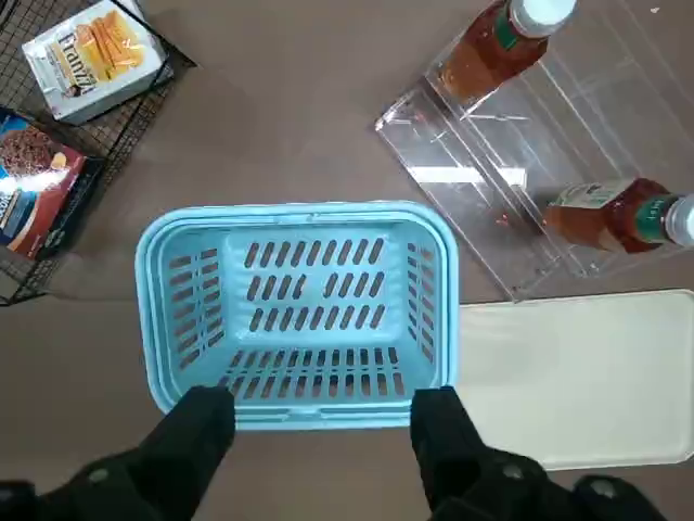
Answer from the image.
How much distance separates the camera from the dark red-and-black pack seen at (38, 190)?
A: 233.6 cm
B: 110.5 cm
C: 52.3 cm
C
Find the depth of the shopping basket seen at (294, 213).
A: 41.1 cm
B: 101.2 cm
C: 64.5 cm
A
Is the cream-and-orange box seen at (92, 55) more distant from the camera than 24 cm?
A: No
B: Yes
B
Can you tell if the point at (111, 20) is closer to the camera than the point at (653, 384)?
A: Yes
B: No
A
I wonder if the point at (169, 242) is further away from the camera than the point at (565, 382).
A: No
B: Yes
A
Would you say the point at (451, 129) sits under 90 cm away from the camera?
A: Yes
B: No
A
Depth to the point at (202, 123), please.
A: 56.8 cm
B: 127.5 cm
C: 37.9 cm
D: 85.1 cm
A
